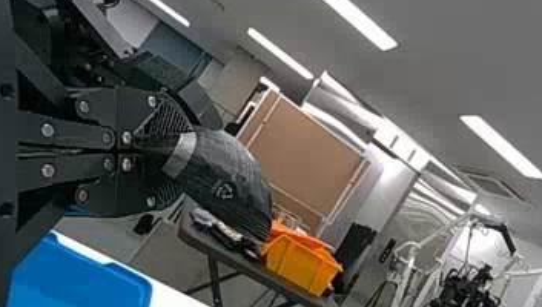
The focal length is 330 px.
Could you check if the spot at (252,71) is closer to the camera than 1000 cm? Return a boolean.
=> True
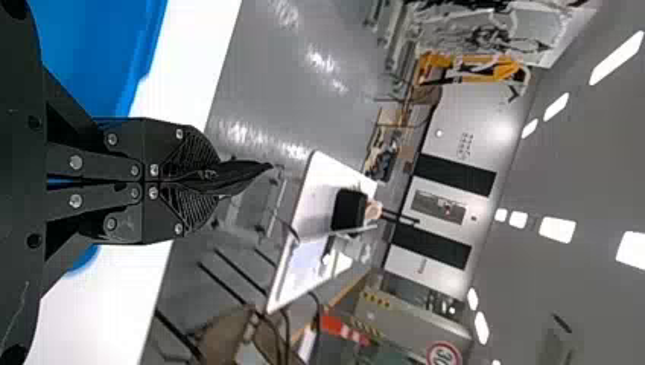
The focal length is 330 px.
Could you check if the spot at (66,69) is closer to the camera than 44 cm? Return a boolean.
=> True
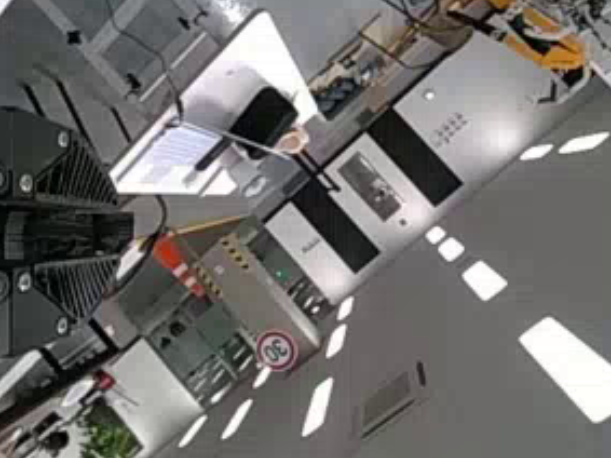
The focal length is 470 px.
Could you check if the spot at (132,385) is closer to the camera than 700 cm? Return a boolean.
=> False
